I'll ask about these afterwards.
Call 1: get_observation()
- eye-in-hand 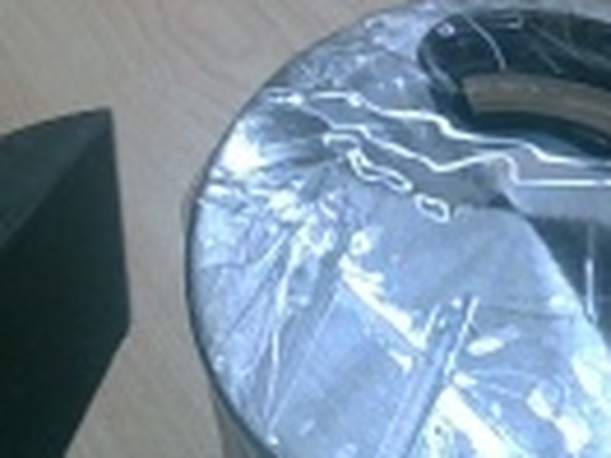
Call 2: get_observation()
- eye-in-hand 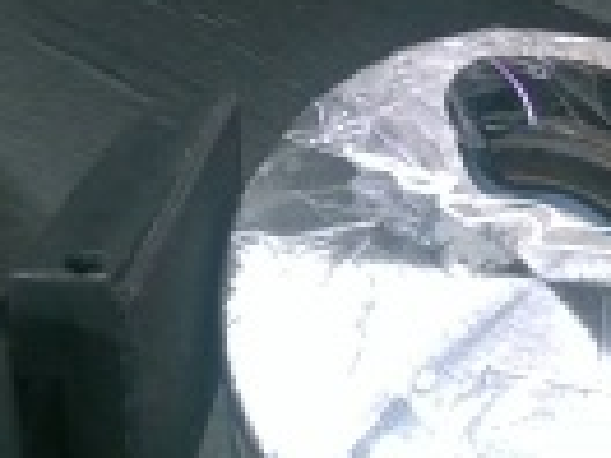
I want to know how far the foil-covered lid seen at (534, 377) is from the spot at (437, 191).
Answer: 1.9 cm
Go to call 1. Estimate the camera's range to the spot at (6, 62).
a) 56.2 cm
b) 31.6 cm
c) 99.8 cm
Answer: b)
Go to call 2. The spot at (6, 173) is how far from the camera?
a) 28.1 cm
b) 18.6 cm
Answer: a)
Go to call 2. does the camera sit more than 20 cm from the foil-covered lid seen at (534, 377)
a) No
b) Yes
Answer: a)
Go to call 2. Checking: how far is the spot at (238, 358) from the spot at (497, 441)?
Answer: 2.1 cm
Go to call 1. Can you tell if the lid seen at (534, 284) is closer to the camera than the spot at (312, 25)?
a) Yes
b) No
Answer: a)
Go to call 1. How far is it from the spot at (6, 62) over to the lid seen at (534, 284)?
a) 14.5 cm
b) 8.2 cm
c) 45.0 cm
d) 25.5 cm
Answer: d)
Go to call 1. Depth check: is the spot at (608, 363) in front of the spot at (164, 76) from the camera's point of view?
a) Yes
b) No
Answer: a)
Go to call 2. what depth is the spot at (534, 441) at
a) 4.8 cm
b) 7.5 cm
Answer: b)
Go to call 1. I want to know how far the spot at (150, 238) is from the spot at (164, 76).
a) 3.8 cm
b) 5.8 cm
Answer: b)
